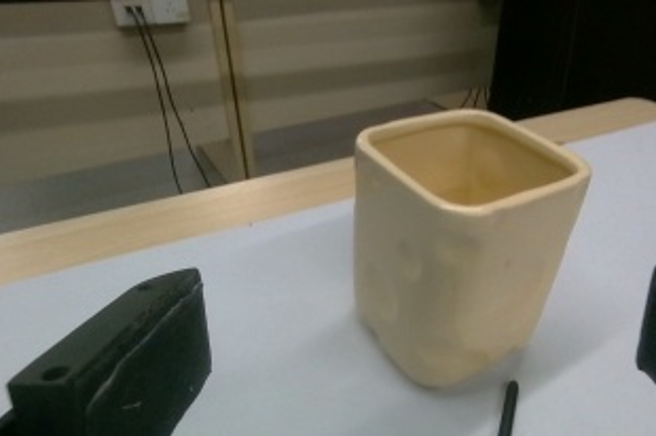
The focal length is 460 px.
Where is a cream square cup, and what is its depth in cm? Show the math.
Location: (470, 189)
Opposite edges: (471, 111), (471, 375)
Size in pixels = 375 - 111 = 264 px
Actual size ≈ 13.2 cm
Distance = focal length * actual size / size in pixels = 460 * 13.2 / 264 = 23.0 cm
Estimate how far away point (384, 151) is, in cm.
21.6
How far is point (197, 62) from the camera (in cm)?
122.9
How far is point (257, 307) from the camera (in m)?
0.27
